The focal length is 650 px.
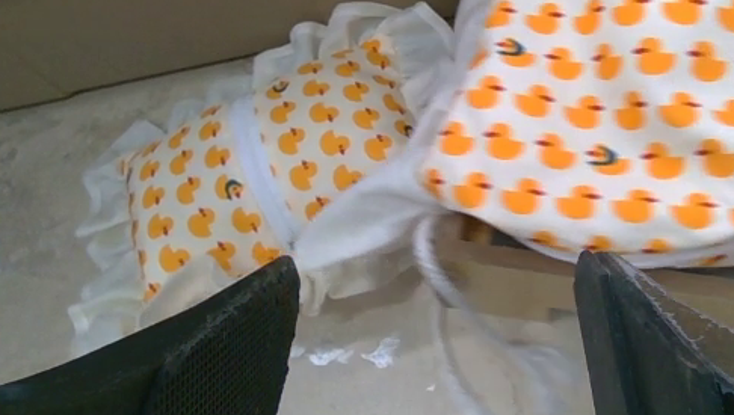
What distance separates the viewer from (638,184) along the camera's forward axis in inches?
8.97

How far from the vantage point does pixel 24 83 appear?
1.602 feet

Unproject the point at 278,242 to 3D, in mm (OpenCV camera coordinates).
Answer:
(-47, 19, 381)

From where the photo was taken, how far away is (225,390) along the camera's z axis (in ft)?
0.35

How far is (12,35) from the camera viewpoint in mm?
435

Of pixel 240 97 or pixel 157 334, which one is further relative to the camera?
pixel 240 97

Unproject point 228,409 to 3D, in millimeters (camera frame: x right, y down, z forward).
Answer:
(-20, 31, 107)

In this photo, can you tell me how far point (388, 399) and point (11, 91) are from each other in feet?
1.12

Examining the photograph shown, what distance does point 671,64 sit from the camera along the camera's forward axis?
8.67 inches

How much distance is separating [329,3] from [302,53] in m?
0.04

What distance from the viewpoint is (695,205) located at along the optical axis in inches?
8.80

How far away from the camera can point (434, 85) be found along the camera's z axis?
1.308 ft

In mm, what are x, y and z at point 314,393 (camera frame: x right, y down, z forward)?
(-27, 105, 389)

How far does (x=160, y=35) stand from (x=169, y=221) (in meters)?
0.14

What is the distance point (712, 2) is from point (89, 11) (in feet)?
1.18

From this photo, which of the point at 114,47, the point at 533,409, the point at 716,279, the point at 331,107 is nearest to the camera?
the point at 716,279

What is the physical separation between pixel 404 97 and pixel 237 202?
0.12 meters

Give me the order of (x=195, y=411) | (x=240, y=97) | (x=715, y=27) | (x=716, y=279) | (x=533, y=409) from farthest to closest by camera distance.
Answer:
(x=240, y=97) → (x=533, y=409) → (x=716, y=279) → (x=715, y=27) → (x=195, y=411)

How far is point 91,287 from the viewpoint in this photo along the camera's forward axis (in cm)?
42.3

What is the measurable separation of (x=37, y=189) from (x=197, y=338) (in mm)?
445

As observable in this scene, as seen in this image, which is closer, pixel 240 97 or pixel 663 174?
pixel 663 174

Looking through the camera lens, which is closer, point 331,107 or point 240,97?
point 331,107

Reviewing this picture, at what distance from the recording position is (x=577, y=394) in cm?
34.8
